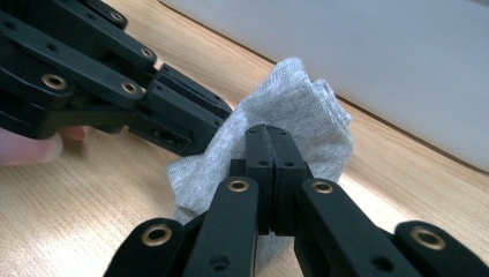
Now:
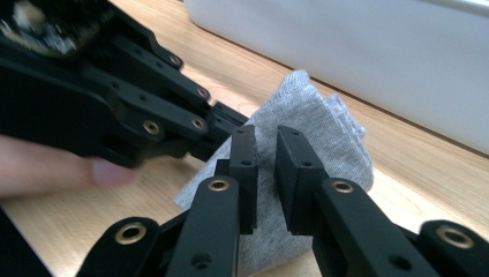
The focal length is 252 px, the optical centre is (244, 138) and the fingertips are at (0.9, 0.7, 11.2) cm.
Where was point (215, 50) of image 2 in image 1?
[177, 31]
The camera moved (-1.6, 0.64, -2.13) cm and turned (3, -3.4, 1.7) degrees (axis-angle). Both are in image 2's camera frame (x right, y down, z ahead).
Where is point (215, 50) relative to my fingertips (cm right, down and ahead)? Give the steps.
Same point in image 1: (177, 31)
Lens distortion: small
Without the rotation = (177, 31) rotated by (-3, 3.4, -1.7) degrees = (191, 49)
Shift in x = 191 − 215 = -24 px
Pixels from centre = 191 − 244 = -53 px
Depth = (focal length × move right − pixels from centre × move ahead) / shift = (252 × (-1.6) − (-53) × (-2.13)) / (-24) = (-403.2 − 112.89) / (-24) = -516.09 / (-24) = 21.5 cm
Right of the camera = (x − centre x) × depth / focal length = (215 − 244) × 21.5 / 252 = -2.5 cm
Down from the camera = (y − centre y) × depth / focal length = (50 − 138) × 21.5 / 252 = -7.5 cm
From the fingertips = (right, down, depth) − fingertips = (-2.5, -7.5, 21.5) − (0.9, 0.7, 11.2) = (-3.4, -8.2, 10.3) cm
Would the fingertips close on that exact spot? no
